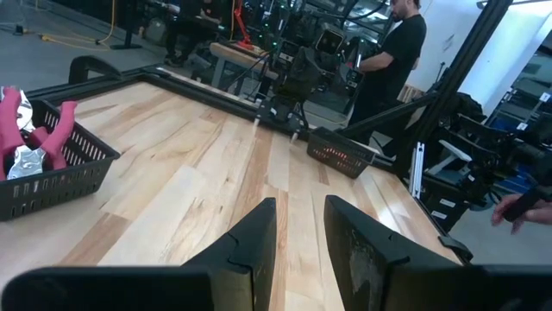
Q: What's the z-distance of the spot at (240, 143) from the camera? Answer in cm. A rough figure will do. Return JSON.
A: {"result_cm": 58}
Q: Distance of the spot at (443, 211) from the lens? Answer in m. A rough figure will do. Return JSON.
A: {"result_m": 0.80}
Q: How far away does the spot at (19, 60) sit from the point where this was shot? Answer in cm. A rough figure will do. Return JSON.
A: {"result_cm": 260}
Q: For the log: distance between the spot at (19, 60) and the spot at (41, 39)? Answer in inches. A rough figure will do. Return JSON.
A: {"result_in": 38}
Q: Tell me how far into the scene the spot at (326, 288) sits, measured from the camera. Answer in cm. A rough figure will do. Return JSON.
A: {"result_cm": 32}
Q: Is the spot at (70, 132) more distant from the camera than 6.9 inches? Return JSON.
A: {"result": true}
